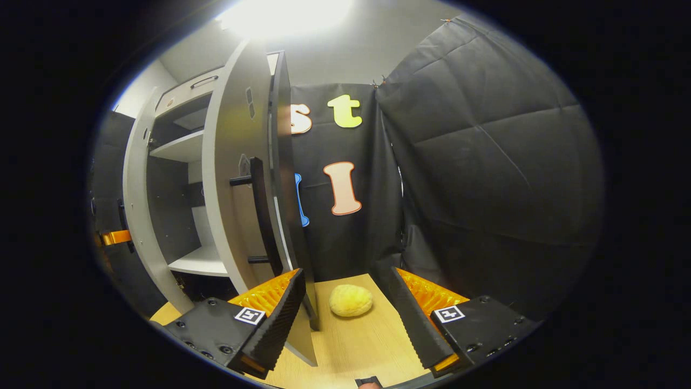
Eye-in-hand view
Q1. Of the spot at pixel x=383, y=94 and the spot at pixel x=488, y=256, which has the smaller depth?
A1. the spot at pixel x=488, y=256

Q2. Need to know if the spot at pixel x=381, y=315 is further from the camera than the spot at pixel x=310, y=135.
A2. no

Q3. Is the spot at pixel x=293, y=198 set back farther from the camera than the spot at pixel x=404, y=235?
A3. no

Q4. Measure the straight-line distance from the spot at pixel x=488, y=256 to the spot at pixel x=383, y=94. (Unit: inches)
A4. 42.5 inches

